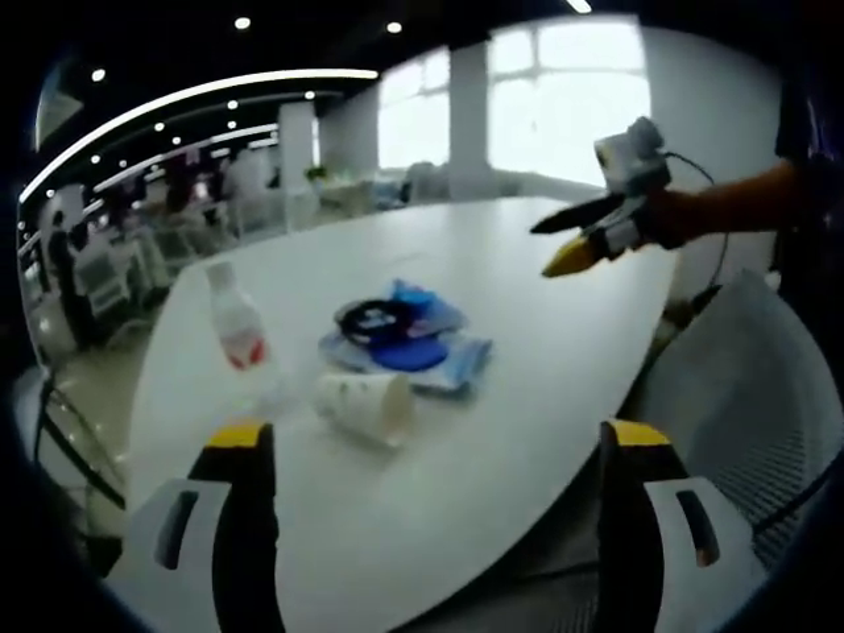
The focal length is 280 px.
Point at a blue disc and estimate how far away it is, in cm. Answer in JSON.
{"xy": [414, 355], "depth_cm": 35.3}
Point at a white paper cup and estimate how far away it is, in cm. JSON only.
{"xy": [371, 405], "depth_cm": 22.3}
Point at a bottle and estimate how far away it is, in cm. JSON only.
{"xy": [235, 317], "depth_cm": 22.4}
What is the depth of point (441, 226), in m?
1.018
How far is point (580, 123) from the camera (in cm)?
188.3
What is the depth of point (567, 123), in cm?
197.8
